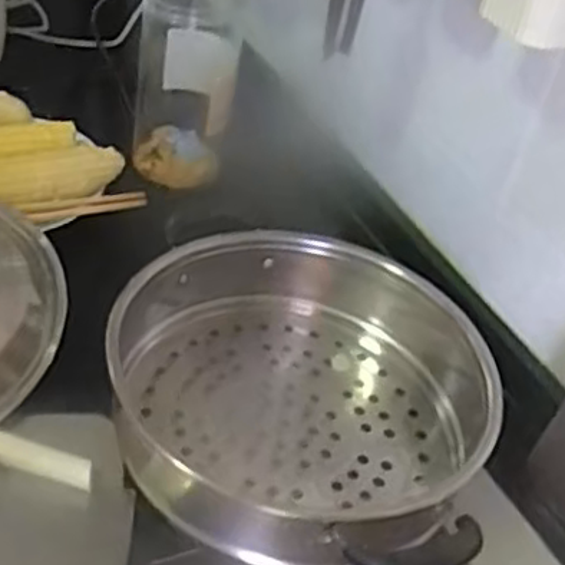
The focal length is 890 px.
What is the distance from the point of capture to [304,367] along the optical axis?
73.9cm

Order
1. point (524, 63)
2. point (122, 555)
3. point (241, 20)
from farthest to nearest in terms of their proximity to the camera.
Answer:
point (241, 20)
point (524, 63)
point (122, 555)

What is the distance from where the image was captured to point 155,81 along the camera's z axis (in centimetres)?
91.5

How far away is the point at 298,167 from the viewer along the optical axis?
0.816 meters

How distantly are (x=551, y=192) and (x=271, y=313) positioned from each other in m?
0.242

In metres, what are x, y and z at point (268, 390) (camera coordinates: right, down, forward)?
(-0.012, 0.085, 0.718)

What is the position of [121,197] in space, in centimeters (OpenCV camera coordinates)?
(-14.7, -7.8, 79.3)

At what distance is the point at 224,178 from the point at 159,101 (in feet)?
0.454

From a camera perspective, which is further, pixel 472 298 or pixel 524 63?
pixel 472 298

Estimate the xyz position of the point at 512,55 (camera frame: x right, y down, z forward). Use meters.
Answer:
(0.172, -0.172, 0.678)

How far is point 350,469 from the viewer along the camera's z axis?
0.665 m

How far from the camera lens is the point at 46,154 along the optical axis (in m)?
0.797

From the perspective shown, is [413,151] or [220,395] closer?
[220,395]

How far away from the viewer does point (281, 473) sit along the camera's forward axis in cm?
65.5

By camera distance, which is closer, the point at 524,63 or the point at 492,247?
the point at 524,63

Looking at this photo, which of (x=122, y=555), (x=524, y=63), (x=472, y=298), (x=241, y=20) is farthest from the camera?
(x=241, y=20)

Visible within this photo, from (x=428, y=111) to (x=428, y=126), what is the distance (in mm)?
14

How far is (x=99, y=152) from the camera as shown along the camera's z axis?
79.9 centimetres

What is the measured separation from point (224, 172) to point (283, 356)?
225 mm

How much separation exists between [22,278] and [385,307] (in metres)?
0.320

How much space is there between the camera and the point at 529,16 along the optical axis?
1.883 ft

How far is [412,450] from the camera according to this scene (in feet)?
2.263

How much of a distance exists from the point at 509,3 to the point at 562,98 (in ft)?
0.368
